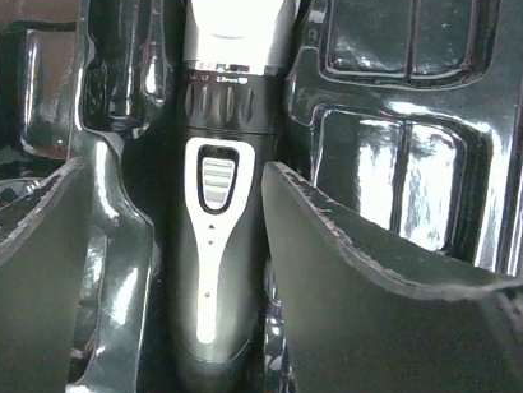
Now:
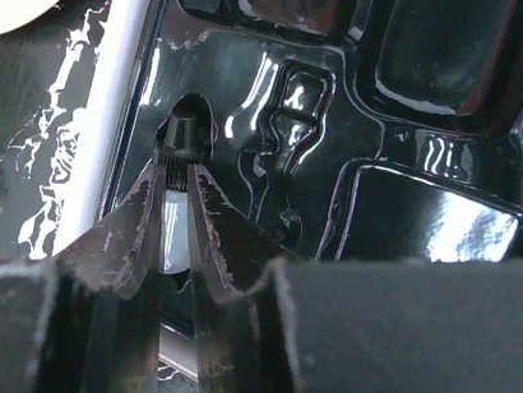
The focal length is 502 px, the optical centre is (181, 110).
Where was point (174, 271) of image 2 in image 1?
out of view
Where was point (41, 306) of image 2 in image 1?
on the gripper
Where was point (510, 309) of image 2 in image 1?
on the gripper
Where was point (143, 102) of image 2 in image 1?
out of view
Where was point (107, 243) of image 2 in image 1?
on the gripper
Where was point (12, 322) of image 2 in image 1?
on the gripper
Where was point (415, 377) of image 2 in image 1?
on the gripper
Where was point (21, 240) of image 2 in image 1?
out of view
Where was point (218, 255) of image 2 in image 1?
on the gripper
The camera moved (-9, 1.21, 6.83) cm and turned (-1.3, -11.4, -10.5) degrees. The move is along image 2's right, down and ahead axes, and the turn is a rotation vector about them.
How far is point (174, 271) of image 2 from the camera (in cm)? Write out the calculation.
In image 1: out of view, so can't triangulate
Depth ≈ 15.6 cm
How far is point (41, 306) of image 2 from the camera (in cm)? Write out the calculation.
In image 1: it moves with the camera, so can't triangulate
Depth ≈ 3.8 cm
